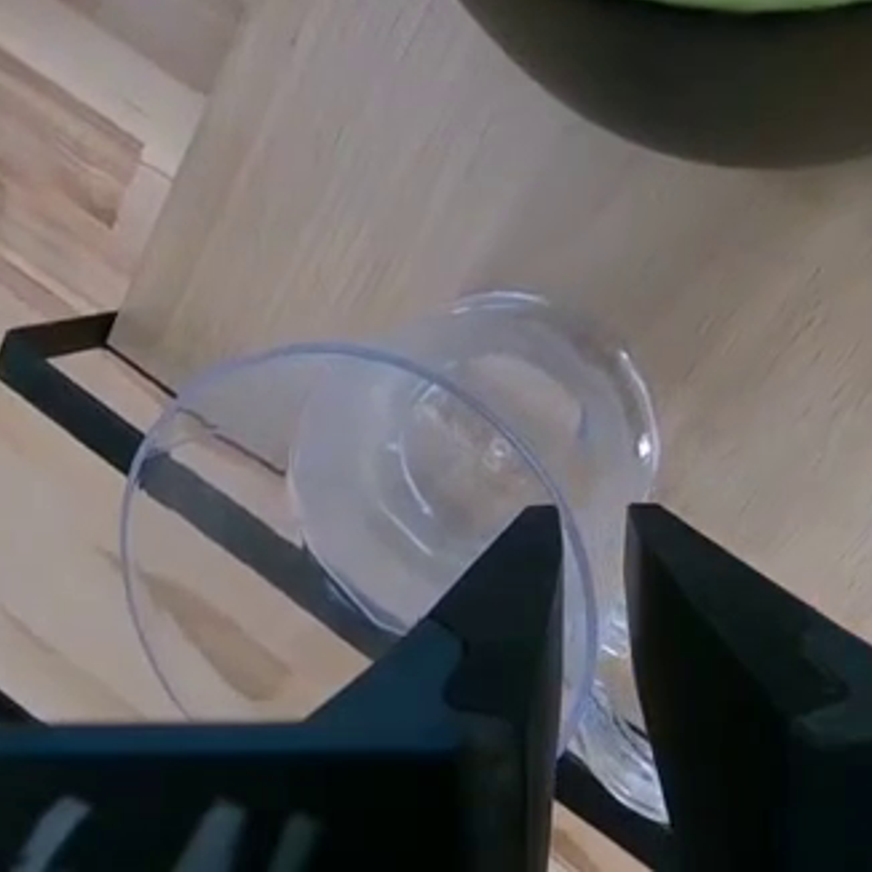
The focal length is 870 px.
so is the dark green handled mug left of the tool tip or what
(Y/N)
N
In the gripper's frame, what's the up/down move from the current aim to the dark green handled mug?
up 2.3 inches
